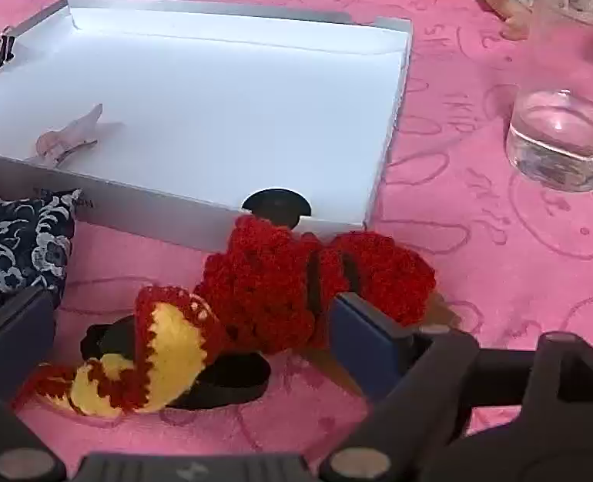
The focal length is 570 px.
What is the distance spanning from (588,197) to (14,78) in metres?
0.407

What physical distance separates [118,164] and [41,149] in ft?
0.150

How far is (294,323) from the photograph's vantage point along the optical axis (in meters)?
0.200

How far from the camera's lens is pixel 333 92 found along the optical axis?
371 mm

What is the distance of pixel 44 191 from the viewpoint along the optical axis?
265 millimetres

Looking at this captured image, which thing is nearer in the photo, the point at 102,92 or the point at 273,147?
the point at 273,147

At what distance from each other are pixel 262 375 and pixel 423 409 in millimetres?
143

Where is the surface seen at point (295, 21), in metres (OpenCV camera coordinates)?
(0.002, -0.162, 0.406)

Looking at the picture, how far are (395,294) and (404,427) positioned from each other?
5.36 inches

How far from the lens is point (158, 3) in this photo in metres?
0.422

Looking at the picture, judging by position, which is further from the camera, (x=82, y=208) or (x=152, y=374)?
(x=82, y=208)

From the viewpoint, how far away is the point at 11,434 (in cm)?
6.1

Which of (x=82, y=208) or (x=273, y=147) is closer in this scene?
(x=82, y=208)

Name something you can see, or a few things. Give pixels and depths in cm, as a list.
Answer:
- pink bench (509, 286): 25.5 cm

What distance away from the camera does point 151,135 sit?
13.09 inches

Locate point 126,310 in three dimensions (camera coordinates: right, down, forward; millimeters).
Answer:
(-72, 31, 240)

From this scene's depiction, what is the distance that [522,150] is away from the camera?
31.5cm

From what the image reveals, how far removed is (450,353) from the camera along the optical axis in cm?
9.1
